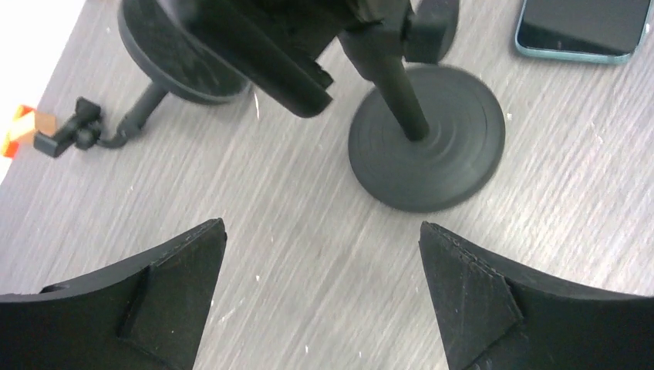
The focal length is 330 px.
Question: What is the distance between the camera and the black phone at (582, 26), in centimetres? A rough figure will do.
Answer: 22 cm.

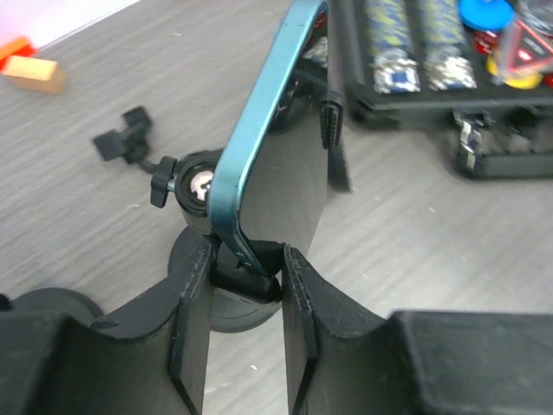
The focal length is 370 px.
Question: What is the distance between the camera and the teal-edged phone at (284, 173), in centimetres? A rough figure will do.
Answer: 12 cm.

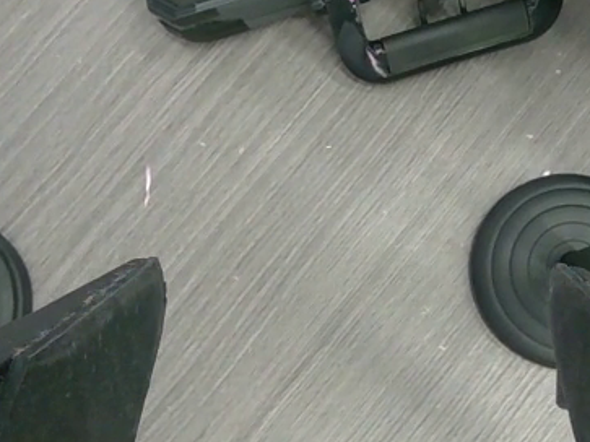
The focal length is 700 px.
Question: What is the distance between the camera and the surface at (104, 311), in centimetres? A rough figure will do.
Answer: 12 cm.

